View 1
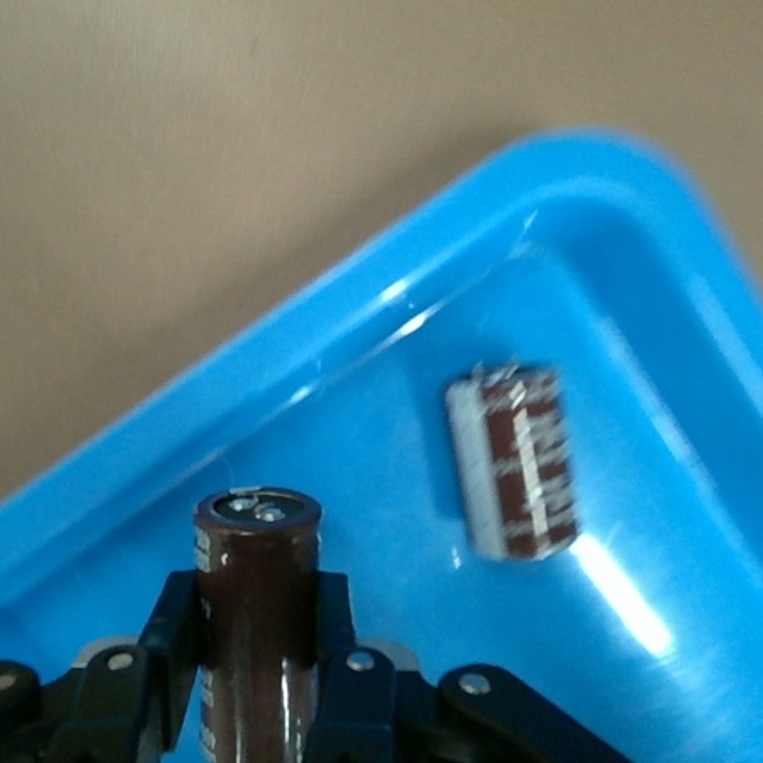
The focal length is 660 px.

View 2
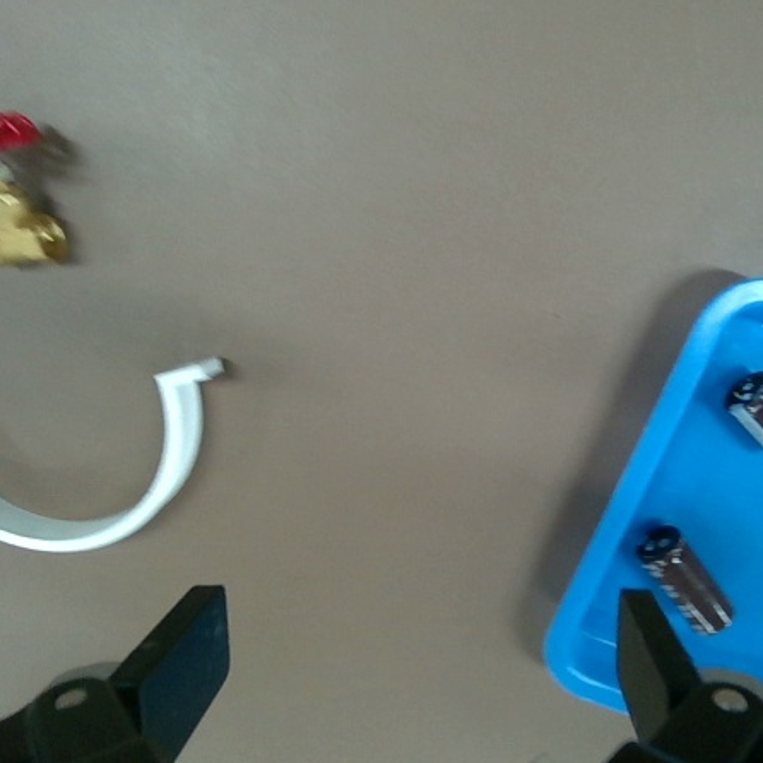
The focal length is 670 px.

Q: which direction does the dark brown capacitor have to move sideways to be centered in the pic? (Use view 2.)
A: Left.
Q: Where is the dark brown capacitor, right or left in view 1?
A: Right.
